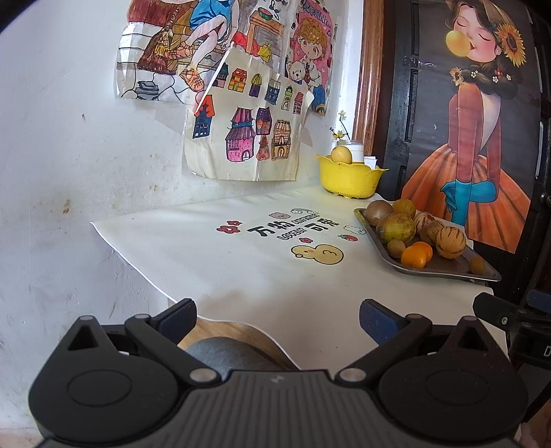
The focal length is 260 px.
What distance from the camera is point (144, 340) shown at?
0.237ft

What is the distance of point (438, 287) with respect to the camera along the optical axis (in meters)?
0.255

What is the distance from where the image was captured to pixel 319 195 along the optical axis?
66.4 cm

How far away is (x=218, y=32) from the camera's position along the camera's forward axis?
0.335 meters

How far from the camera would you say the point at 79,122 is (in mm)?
230

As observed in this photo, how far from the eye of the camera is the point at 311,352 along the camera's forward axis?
0.506 ft

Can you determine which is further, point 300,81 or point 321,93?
point 321,93

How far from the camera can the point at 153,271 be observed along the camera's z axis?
0.711ft

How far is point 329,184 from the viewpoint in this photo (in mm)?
693

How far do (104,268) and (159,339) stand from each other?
33.8 cm

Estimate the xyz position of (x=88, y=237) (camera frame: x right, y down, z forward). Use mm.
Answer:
(-270, -3, 293)

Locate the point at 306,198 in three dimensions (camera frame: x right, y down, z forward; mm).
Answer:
(69, -98, 608)

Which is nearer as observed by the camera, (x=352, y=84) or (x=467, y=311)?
(x=467, y=311)

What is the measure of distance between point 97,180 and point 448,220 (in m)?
1.109

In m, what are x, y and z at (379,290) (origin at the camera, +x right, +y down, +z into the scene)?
(0.103, 0.051, 0.240)

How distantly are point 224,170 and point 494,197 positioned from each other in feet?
3.308

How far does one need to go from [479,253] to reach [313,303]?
1022mm

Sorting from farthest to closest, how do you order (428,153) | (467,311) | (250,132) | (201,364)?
(428,153)
(250,132)
(467,311)
(201,364)

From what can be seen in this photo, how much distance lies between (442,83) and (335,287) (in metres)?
1.019

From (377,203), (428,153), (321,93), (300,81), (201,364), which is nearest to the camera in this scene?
(201,364)

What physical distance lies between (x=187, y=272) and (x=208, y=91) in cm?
32.0

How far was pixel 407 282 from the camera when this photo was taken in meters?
0.263
